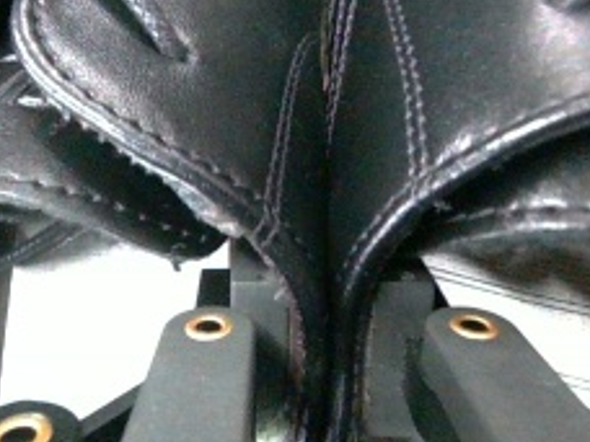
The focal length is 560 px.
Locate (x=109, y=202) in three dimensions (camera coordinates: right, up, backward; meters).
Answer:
(-0.026, 0.003, -0.078)

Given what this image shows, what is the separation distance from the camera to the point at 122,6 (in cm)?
8.1

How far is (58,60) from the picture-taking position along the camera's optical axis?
0.237 ft

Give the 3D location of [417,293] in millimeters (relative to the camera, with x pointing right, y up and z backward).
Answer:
(18, -11, -84)

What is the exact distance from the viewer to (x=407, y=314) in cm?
8.4

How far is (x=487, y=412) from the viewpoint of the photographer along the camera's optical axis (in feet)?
0.19

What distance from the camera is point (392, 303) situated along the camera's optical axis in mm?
84

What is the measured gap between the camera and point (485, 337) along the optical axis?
74 mm

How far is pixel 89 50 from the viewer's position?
0.246ft

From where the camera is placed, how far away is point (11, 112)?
7.8cm

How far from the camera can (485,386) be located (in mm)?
63

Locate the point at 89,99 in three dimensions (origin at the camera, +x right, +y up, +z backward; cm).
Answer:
(-2.8, 1.6, -7.4)

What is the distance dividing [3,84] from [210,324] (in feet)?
0.15
